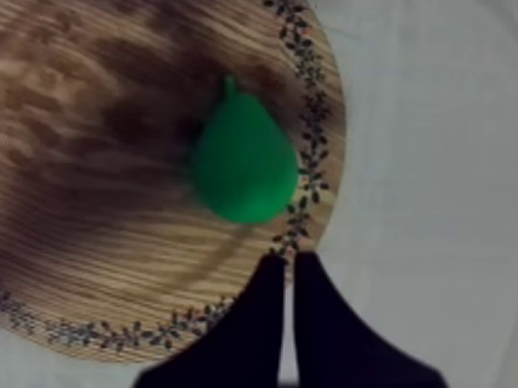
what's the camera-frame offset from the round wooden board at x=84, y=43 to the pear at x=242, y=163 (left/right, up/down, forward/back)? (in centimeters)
right 10, down 7, back 0
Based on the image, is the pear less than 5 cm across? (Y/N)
N.
